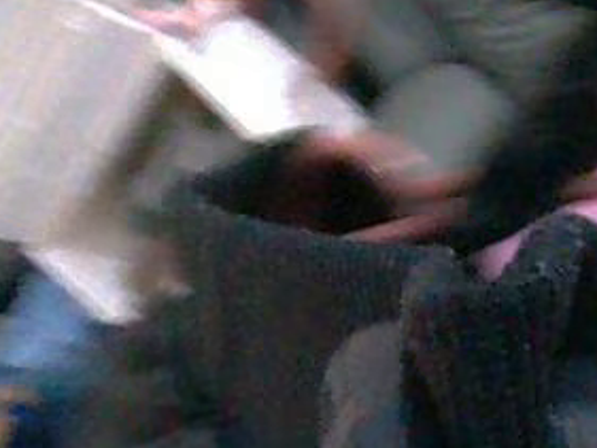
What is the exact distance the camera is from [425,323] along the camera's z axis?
0.06m

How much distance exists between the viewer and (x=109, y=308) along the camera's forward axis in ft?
3.75

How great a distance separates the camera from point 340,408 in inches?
2.79

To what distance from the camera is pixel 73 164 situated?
1.12m

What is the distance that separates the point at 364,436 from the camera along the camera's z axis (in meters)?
0.07

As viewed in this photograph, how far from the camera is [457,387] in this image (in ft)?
0.20

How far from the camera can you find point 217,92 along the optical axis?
3.439ft

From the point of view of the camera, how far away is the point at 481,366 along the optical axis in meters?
0.06
